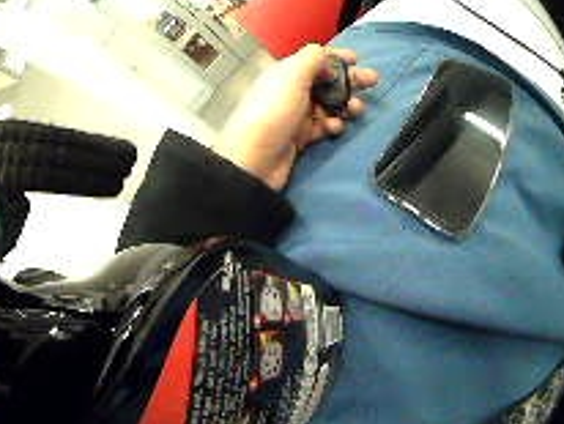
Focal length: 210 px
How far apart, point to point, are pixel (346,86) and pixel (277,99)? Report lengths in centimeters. 7.1
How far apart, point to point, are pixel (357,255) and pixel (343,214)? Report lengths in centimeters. 3.5
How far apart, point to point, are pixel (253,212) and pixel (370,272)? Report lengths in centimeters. 8.5
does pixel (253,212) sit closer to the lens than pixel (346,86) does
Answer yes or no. Yes.
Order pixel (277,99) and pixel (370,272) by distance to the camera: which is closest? pixel (370,272)
